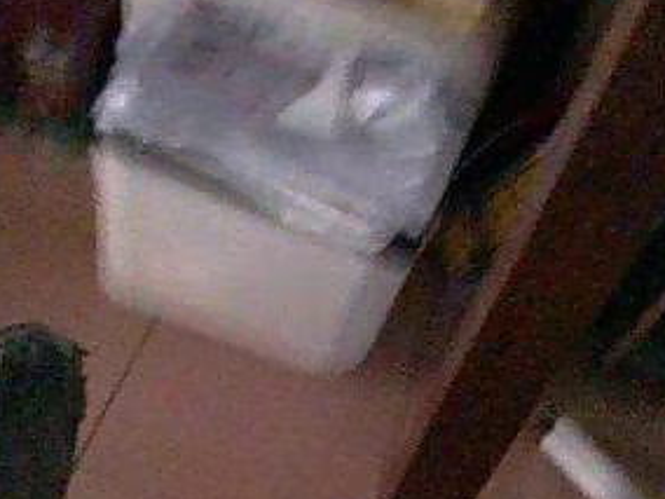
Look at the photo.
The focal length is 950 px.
what depth is the surface at <321, 108> at
(in mm)
Answer:
889
Calculate the distance from the worktop leg at <563, 226> to the surface at <127, 333>. (in mm)
Answer:
587
What's the distance between the surface at <235, 343> and the surface at <321, 108>, in mm?
Answer:
291
Given 1000 millimeters, is the worktop leg at <563, 226> nearer the camera than that?
Answer:
yes
Please give distance of the surface at <520, 230> from the surface at <495, 40>. (in mm)
Answer:
462
Give me the range from the camera to the surface at <495, 40>. (in mm)
Answer:
1015
How far away from the viewer does the surface at <593, 441> sit, in mm?
Answer:
1033
